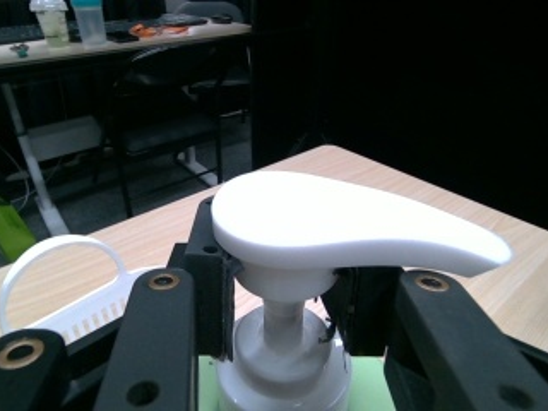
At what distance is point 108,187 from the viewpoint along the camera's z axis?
1.771 m

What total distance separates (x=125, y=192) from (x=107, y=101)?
1.161ft

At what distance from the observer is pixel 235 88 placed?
239.4 cm

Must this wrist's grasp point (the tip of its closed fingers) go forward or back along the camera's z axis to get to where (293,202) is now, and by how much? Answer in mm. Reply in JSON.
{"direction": "back", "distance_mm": 23}

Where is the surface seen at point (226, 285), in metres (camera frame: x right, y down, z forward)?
(-0.011, 0.018, 0.084)

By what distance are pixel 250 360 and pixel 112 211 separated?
5.409 ft

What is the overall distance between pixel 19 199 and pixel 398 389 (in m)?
1.972

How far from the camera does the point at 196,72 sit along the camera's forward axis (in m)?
1.258

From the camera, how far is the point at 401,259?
0.080 metres

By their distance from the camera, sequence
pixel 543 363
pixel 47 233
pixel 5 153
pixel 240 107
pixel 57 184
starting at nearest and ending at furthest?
pixel 543 363, pixel 47 233, pixel 5 153, pixel 57 184, pixel 240 107

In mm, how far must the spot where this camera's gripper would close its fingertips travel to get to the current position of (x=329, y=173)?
563

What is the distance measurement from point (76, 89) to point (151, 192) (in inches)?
23.78

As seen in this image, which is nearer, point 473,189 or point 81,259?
point 81,259

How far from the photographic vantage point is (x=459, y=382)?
5.3 cm

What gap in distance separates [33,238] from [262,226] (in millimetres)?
1409

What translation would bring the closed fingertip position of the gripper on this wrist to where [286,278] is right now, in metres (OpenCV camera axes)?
(0.002, 0.010, -0.027)

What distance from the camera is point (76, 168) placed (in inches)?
73.96

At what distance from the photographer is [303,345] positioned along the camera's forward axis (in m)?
0.115

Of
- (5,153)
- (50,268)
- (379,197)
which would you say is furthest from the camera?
(5,153)

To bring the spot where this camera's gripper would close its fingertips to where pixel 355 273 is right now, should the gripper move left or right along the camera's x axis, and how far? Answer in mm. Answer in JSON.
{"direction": "right", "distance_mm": 17}

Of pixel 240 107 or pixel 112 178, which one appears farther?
pixel 240 107

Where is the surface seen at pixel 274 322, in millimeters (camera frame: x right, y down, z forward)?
(0, 32, 102)

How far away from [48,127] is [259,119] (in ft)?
2.900

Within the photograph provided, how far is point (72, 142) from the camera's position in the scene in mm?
1520

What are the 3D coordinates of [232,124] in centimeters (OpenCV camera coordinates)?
(-29.0, -55.7, 252.2)

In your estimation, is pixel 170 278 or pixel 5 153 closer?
pixel 170 278

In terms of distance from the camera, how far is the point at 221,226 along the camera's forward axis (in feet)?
0.268
